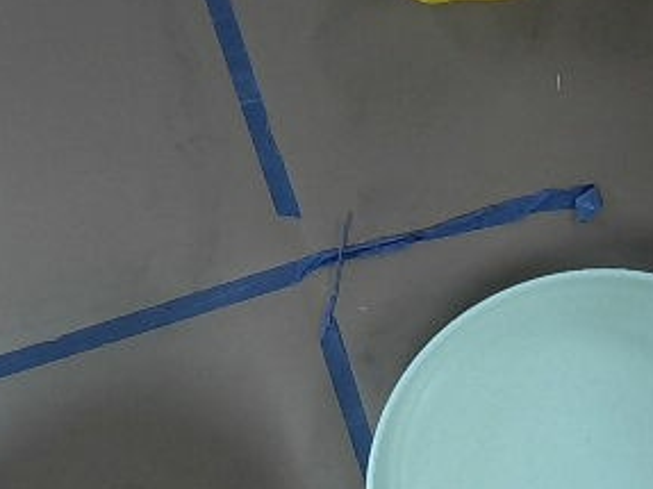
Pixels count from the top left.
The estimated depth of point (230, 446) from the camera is 46.8 cm.
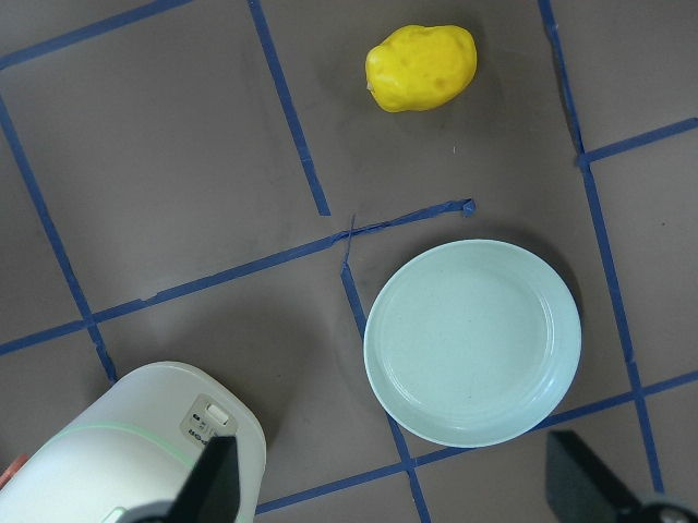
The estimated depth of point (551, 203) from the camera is 45.3 cm.
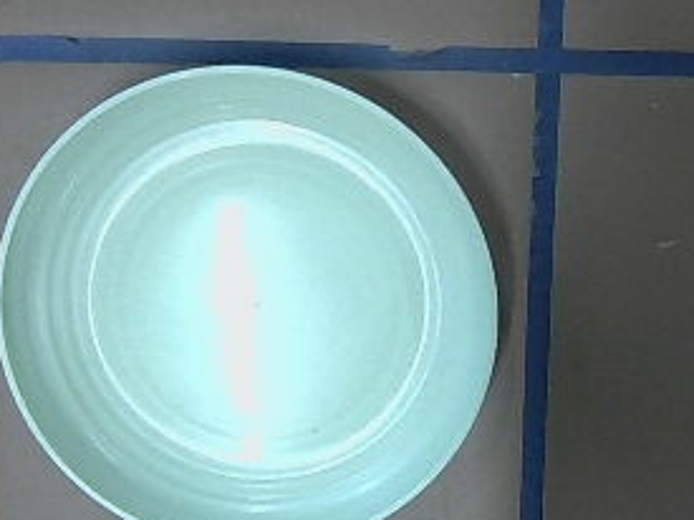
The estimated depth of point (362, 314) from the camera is 48.6 cm.
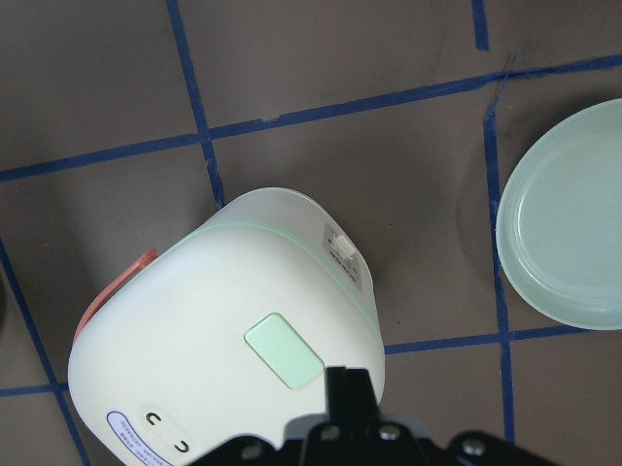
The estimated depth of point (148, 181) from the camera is 41.0 cm.
